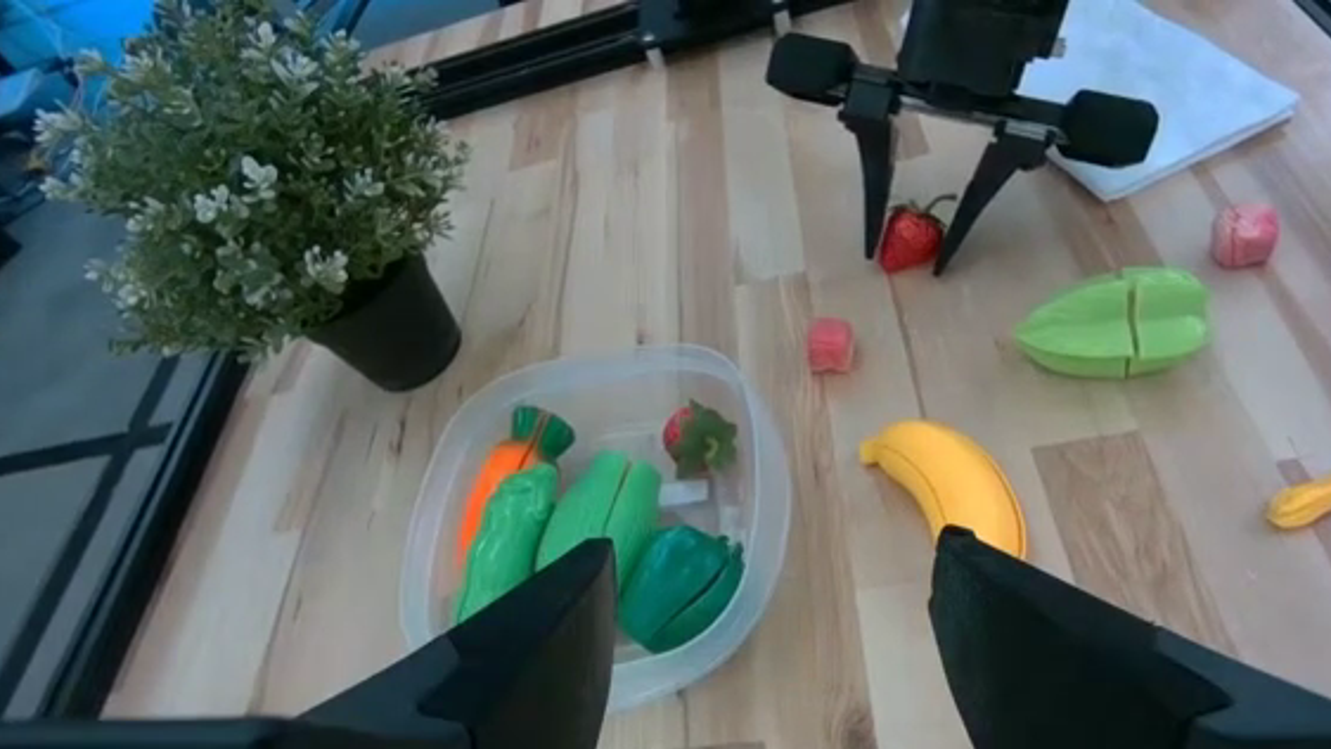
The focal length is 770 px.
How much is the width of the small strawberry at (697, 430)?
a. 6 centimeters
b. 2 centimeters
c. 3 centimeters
c. 3 centimeters
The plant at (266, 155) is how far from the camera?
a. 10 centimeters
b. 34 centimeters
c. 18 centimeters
b. 34 centimeters
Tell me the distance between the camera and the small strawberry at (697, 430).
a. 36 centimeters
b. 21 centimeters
a. 36 centimeters
